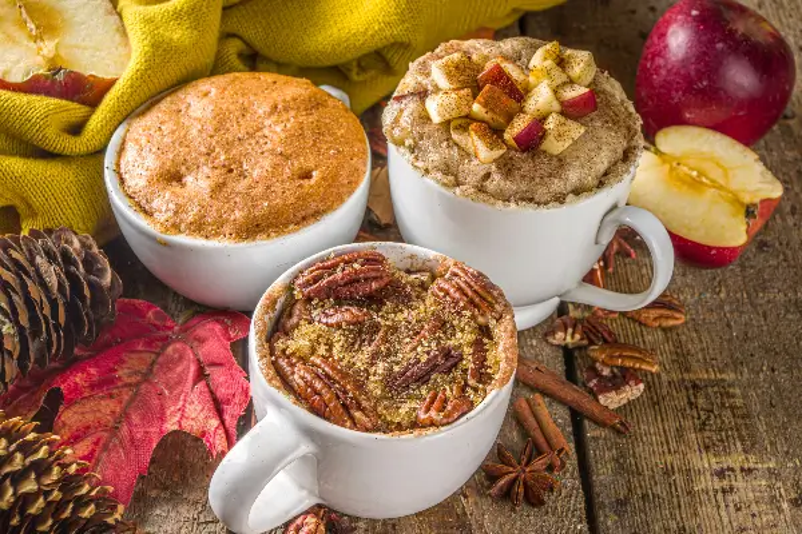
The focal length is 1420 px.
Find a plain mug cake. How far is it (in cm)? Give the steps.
Position in the image: (242, 158)
Endpoints: (119, 171), (365, 144)
Apparent size = √((365 - 119)² + (171 - 144)²) = 247 px
Real size ≈ 9.3 cm
Distance from the camera = focal length × real size / apparent size = 1420 × 9.3 / 247 = 53.5 cm
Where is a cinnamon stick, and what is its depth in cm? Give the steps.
Position in the image: (568, 394)
Endpoints: (519, 365), (628, 431)
Apparent size = √((628 - 519)² + (431 - 365)²) = 127 px
Real size ≈ 4.8 cm
Distance from the camera = focal length × real size / apparent size = 1420 × 4.8 / 127 = 53.7 cm
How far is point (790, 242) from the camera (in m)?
0.588
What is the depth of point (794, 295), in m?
0.566
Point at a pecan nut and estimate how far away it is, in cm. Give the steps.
Position in the image: (325, 389)
Endpoints: (270, 345), (377, 427)
Apparent size = √((377 - 270)² + (427 - 345)²) = 135 px
Real size ≈ 4.3 cm
Distance from the camera = focal length × real size / apparent size = 1420 × 4.3 / 135 = 45.2 cm
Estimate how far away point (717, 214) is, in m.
0.576
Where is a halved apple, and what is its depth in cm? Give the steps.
Position in the image: (705, 192)
Endpoints: (655, 147), (753, 235)
Apparent size = √((753 - 655)² + (235 - 147)²) = 132 px
Real size ≈ 5.4 cm
Distance from the camera = focal length × real size / apparent size = 1420 × 5.4 / 132 = 58.1 cm
